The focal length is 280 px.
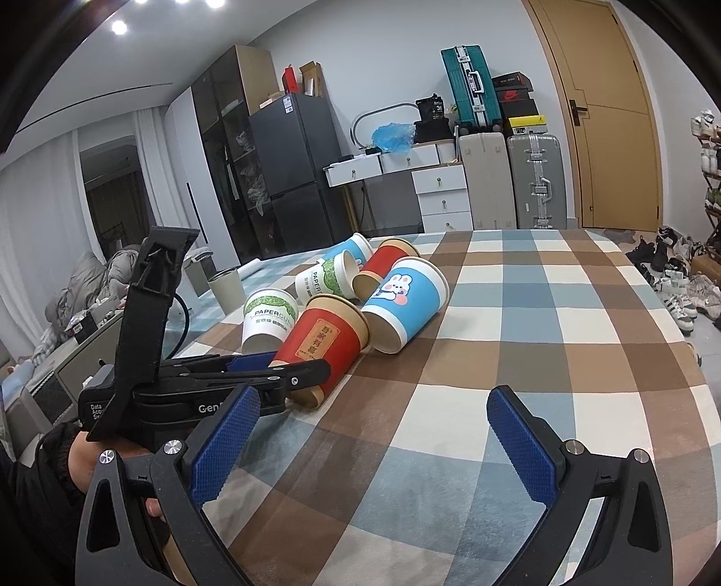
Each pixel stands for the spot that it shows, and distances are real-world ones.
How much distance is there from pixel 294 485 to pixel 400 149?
2.013m

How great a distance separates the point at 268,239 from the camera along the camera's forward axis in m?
2.977

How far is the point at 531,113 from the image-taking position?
1.313m

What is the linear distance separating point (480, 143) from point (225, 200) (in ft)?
9.644

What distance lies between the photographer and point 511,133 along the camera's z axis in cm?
142.1

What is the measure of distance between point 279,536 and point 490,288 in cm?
36.8

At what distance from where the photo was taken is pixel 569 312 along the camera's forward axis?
0.864ft

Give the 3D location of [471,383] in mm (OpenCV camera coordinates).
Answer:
(84, 62, 221)

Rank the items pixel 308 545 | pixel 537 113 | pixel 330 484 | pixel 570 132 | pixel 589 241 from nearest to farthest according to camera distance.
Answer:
1. pixel 308 545
2. pixel 330 484
3. pixel 589 241
4. pixel 537 113
5. pixel 570 132

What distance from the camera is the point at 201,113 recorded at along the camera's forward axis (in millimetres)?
2227

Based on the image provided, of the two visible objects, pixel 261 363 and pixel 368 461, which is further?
pixel 261 363

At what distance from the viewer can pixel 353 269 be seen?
41.1 cm

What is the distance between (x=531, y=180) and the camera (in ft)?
4.621

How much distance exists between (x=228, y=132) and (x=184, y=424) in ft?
11.191

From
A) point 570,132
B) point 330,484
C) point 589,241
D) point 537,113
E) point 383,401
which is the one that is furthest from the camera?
point 570,132

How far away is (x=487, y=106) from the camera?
4.417 ft

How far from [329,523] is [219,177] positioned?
3.664 m

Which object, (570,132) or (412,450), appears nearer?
(412,450)

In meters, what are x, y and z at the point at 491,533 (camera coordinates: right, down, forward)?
(0.068, 0.126, 0.108)

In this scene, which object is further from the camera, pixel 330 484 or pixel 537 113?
pixel 537 113

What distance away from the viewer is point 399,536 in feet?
0.401

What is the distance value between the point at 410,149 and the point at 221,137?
2335 millimetres

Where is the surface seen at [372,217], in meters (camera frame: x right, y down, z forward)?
(-0.002, -0.918, 2.607)
